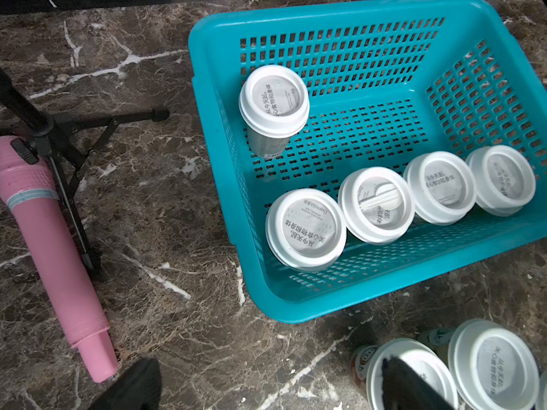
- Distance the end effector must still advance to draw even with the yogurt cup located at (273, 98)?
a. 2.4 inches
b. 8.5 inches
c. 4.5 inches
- b
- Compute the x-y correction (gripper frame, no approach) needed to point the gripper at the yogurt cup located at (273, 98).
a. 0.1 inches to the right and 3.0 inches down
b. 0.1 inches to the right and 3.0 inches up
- b
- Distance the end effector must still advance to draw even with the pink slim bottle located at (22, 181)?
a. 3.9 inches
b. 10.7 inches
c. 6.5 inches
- c
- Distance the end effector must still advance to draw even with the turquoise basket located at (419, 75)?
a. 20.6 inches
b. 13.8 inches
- b
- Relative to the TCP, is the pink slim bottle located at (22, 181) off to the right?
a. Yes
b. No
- b
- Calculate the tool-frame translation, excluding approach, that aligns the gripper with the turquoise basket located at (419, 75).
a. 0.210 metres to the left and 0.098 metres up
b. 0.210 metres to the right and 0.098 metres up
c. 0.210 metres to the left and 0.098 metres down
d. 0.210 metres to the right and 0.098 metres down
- b
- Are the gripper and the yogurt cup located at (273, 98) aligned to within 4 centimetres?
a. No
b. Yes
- a
